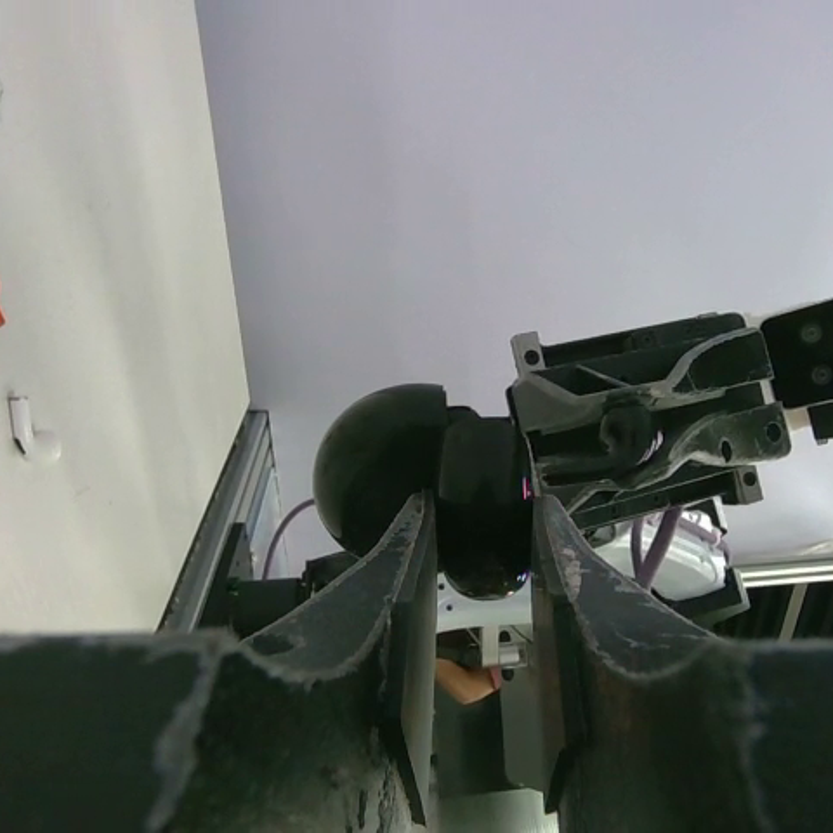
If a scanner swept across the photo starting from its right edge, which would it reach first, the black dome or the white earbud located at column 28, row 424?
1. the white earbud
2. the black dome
2. the black dome
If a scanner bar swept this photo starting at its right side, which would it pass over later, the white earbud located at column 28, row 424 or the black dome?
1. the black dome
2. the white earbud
2. the white earbud
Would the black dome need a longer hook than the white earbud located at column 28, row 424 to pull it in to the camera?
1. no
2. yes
1. no
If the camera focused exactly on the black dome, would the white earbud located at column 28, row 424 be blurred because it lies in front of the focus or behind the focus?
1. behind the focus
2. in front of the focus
1. behind the focus
